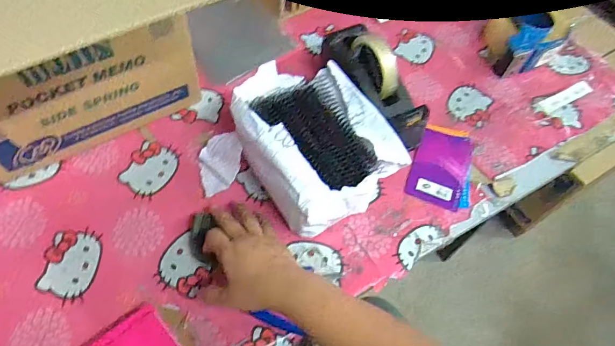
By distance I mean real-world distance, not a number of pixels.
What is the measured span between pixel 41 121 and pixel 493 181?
2.054 feet

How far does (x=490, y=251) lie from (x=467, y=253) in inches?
2.96

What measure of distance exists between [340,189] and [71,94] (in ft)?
1.157

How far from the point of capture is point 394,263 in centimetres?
54.9

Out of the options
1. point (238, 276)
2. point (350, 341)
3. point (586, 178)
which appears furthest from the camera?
point (586, 178)

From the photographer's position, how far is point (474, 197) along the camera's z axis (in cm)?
60.2

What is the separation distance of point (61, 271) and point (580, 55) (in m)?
0.917

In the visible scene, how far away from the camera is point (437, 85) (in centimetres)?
71.7

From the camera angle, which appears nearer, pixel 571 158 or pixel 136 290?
pixel 136 290

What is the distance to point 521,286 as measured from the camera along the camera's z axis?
1.284m

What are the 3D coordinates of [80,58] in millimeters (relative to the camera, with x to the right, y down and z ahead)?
(-266, -134, 484)

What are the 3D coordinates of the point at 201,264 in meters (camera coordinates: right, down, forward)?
(-0.135, 0.116, 0.529)

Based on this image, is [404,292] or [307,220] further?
[404,292]

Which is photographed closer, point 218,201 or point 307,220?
point 307,220

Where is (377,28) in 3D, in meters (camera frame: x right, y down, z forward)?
(0.131, -0.274, 0.782)

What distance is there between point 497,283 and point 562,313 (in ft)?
0.609

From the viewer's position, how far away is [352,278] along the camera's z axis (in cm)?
53.7

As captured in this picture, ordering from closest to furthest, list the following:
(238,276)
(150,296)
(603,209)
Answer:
(238,276) < (150,296) < (603,209)

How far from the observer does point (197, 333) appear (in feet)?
1.595

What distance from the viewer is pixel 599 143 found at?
0.674 metres

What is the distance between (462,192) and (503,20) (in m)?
0.346

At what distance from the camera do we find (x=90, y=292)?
505 millimetres

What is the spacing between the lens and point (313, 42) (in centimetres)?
74.0
